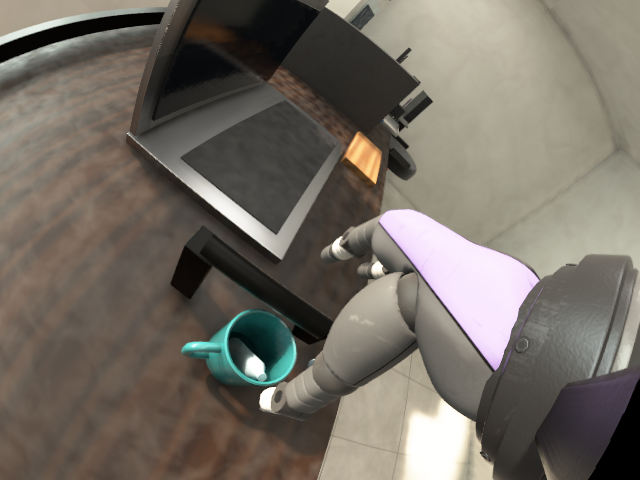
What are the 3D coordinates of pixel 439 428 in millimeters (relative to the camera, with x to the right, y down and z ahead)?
(996, 1571, 1634)

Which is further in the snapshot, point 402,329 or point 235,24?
point 235,24

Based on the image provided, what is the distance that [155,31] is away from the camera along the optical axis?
57.1 cm

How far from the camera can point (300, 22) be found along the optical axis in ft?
1.675

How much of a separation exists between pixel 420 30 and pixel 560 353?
3.215 meters

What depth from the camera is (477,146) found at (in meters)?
2.679

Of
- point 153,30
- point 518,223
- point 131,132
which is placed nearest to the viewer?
point 131,132

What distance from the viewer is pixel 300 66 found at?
37.89 inches

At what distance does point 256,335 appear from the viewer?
325mm

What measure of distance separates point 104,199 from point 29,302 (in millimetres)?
187

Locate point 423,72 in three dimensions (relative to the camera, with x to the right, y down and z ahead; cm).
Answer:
(115.2, -186.5, 235.4)

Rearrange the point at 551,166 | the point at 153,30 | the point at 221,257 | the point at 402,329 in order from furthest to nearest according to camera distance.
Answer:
the point at 551,166 → the point at 153,30 → the point at 221,257 → the point at 402,329

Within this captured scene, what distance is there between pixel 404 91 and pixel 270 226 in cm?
87.3

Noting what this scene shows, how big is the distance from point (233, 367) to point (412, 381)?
197.1cm

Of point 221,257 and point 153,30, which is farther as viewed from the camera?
point 153,30

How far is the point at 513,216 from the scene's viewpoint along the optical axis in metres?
3.054

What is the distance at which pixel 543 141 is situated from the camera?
7.490 ft

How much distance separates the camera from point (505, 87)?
2108 millimetres

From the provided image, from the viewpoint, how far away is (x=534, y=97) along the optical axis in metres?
2.020

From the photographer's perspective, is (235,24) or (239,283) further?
(235,24)

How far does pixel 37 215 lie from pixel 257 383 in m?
0.372

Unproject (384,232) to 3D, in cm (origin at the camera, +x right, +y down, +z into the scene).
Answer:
(2.9, -0.3, 11.4)

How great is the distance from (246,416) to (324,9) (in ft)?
4.149
